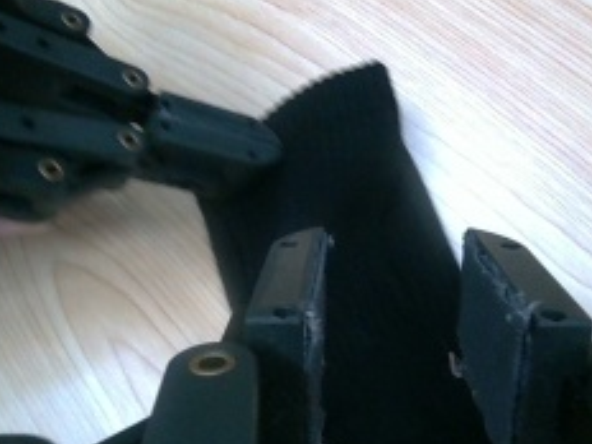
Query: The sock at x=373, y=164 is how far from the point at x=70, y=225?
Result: 0.11 m
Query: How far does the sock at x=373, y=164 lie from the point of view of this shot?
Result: 0.18 m
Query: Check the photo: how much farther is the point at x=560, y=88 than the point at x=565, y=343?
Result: 0.12 m
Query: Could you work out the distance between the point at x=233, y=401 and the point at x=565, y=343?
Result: 0.04 m
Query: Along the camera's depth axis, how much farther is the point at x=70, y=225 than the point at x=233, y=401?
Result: 0.15 m
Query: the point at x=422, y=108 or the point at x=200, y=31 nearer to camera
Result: the point at x=422, y=108
